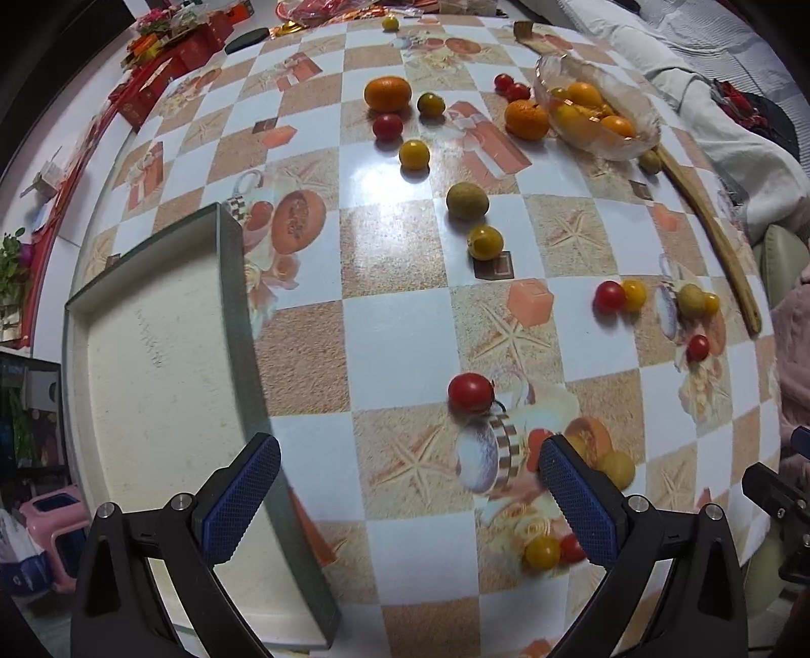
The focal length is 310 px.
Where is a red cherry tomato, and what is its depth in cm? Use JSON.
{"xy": [471, 392], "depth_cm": 15.4}
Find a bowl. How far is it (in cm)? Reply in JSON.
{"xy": [600, 140], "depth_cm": 16.4}
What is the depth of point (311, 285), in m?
0.185
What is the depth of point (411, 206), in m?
0.192
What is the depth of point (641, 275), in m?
0.179
